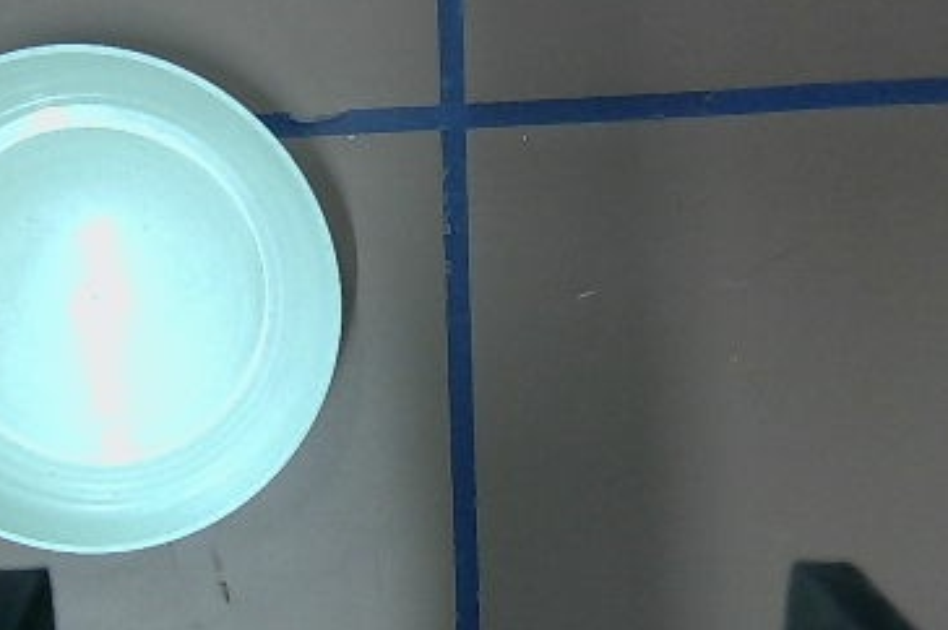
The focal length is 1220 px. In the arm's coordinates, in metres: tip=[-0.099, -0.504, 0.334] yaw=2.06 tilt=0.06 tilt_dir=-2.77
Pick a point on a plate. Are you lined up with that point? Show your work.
Plate: pixel (82, 285)
Where the gripper would land: (373, 273)
Error right in the image ≈ -0.115 m
Error up in the image ≈ -0.002 m
Image right, in the arm's axes = (cos(yaw), sin(yaw)) = (cos(2.06), sin(2.06)) = (-0.470, 0.883)
Image up, in the arm's axes = (-sin(yaw), cos(yaw)) = (-0.883, -0.470)
Move = error right × image right + error up × image up = -0.115 × (-0.470, 0.883) + (-0.002) × (-0.883, -0.470) = (0.056, -0.101) m
Goal = tip + move = (-0.099, -0.504) + (0.056, -0.101) = (-0.043, -0.605) m
Distance to move = √(0.056² + (-0.101)²) = 0.115 m
Lined up (within 0.02 m)? 0.115 ≥ 0.02, so no
